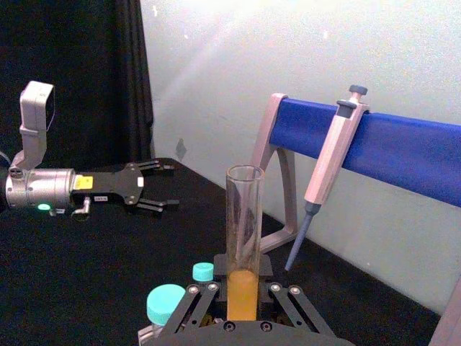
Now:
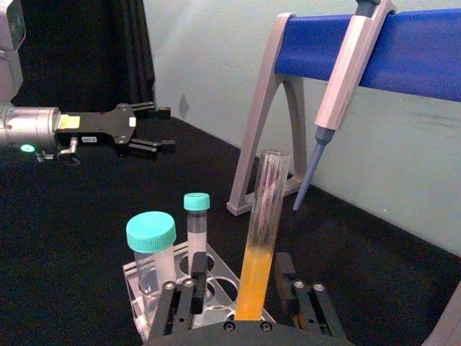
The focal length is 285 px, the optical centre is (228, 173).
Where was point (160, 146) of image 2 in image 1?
[165, 206]
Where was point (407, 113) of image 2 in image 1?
hidden
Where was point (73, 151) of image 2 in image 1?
[86, 210]
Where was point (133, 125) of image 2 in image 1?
[141, 185]
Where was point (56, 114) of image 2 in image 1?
[72, 175]
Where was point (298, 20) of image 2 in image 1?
[290, 102]
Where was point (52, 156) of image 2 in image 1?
[63, 211]
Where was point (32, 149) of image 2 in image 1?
[48, 208]
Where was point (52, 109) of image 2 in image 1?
[69, 171]
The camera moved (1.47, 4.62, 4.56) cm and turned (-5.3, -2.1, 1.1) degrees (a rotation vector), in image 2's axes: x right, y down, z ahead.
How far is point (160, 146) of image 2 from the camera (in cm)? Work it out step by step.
Match in image 1: (165, 206)
Lens distortion: small
Without the rotation = (165, 206) rotated by (5.3, 2.1, -1.1) degrees = (177, 180)
Parallax in y = 180 - 146 = 34 px
Pixels from centre = 180 - 173 = 7 px
Depth = (focal length * move down - pixels from centre * move ahead) / parallax = (285 * 4.62 - 7 * 4.56) / 34 = (1316.7 - 31.92) / 34 = 1284.78 / 34 = 37.8 cm
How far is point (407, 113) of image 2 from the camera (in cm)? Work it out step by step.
Match in image 1: hidden, so can't triangulate
Estimated depth ≈ 36.8 cm
